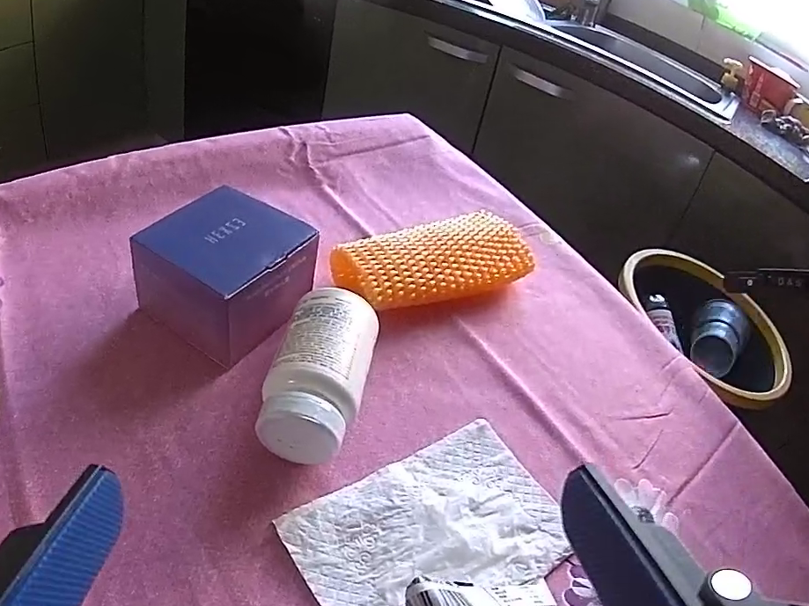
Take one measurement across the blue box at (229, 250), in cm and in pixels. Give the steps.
Real span ≈ 8.9 cm
Endpoints: (175, 331), (262, 203)
Span in the image = √((262 − 175)² + (331 − 203)²) = 155 px
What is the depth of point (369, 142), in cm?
48.3
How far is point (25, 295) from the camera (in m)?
0.309
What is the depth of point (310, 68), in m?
1.167
